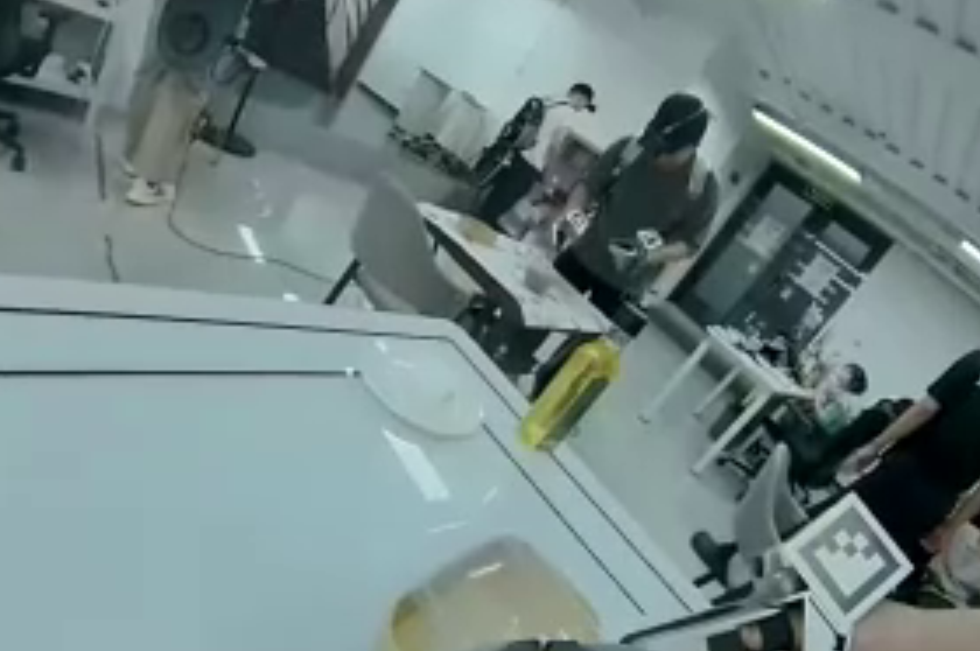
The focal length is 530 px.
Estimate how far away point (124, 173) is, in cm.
206.4
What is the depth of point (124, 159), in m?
2.059
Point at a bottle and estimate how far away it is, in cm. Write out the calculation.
Pixel: (586, 372)
Edges: (527, 447), (611, 343)
Apparent size = sqrt((611 - 527)^2 + (447 - 343)^2) = 134 px
Actual size: about 15.9 cm
Distance from the camera = focal length * actual size / apparent size = 530 * 15.9 / 134 = 62.9 cm
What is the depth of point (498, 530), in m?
0.494
